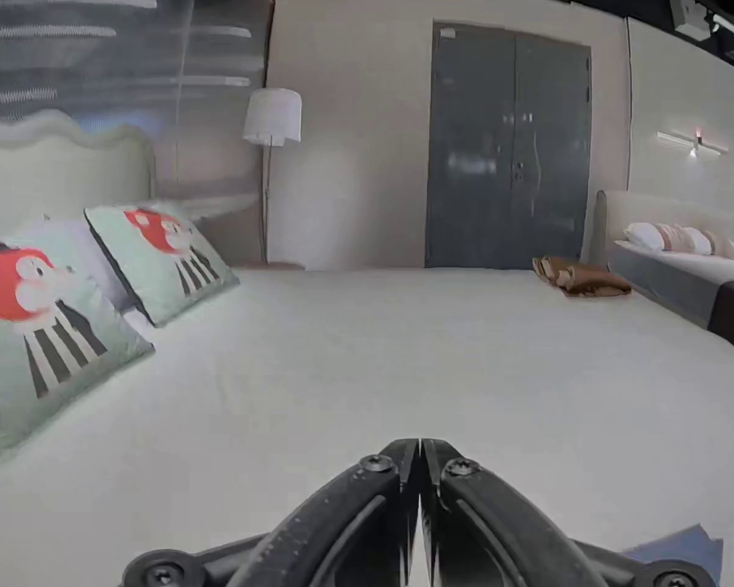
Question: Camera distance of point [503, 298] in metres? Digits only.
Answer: 0.97

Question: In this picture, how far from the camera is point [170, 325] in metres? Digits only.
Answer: 0.81

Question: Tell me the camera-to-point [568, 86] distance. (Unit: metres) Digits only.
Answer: 2.33

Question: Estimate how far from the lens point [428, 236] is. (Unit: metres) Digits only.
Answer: 2.87

